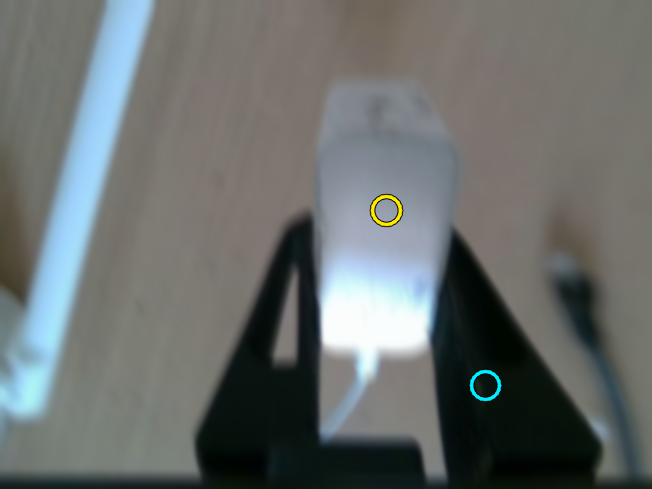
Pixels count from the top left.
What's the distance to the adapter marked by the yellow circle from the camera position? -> About 9.0 centimetres.
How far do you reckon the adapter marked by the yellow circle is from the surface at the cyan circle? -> Approximately 3.8 centimetres.
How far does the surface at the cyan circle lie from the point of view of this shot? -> It's roughly 7.3 centimetres from the lens.
